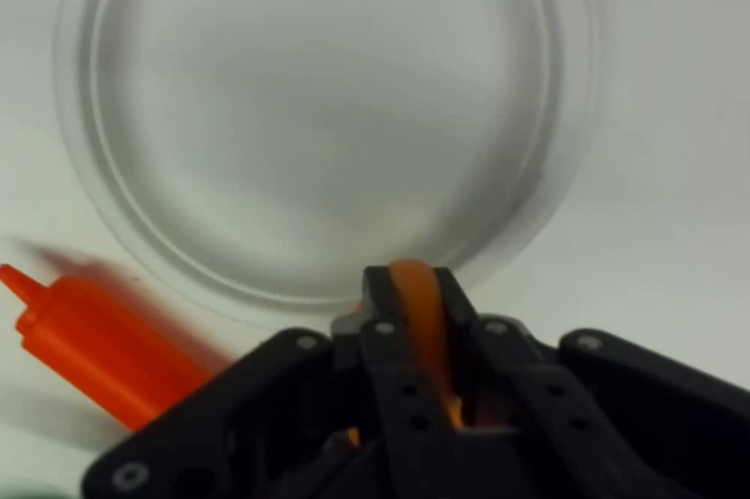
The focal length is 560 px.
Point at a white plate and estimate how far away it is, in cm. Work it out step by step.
Position in the image: (325, 111)
Edge pixels: (66, 142), (586, 142)
Apparent span = 586 − 66 = 520 px
True span ≈ 19.0 cm
Depth = focal length × true span / apparent span = 560 × 19.0 / 520 = 20.5 cm
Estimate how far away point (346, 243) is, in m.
0.218
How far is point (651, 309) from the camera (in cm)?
21.0
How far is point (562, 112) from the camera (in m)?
0.190
